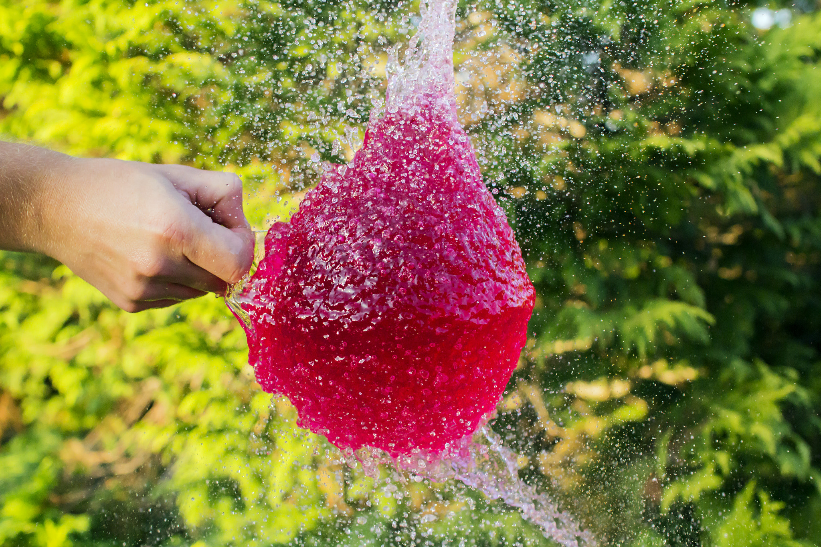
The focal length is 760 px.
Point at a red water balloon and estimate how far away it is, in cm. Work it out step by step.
Location: (394, 292)
Opposite edges: (360, 447), (433, 93)
Span in the image = √((433 - 360)² + (447 - 93)²) = 361 px
True span ≈ 20.0 cm
Depth = focal length · true span / span in the image = 760 · 20.0 / 361 = 42.1 cm
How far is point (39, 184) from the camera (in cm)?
49.5
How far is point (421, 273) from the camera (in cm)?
40.1
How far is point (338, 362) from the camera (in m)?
0.412
